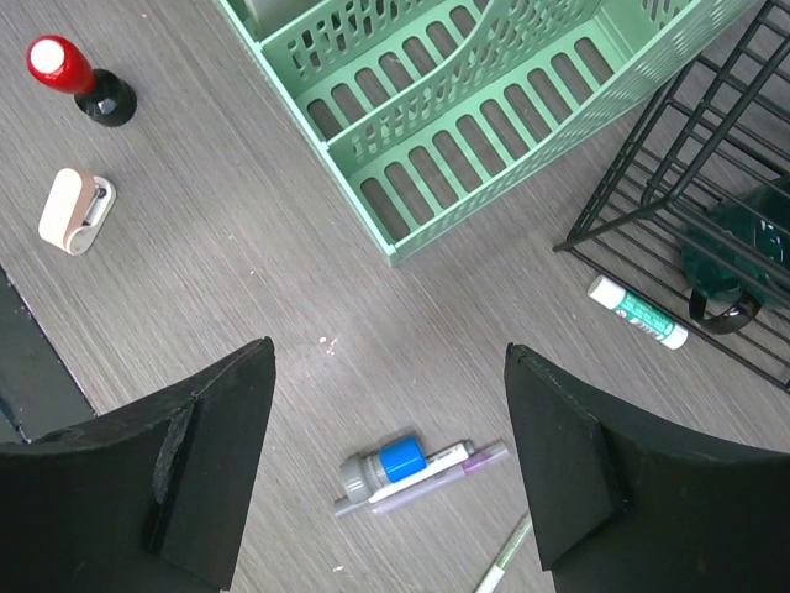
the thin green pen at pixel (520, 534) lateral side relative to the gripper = right
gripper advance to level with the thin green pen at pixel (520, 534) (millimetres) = 19
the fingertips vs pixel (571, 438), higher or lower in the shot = higher
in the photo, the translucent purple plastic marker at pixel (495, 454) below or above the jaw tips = below
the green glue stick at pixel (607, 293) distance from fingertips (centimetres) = 28
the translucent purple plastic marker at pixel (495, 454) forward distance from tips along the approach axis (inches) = 3
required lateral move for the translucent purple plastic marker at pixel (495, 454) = right
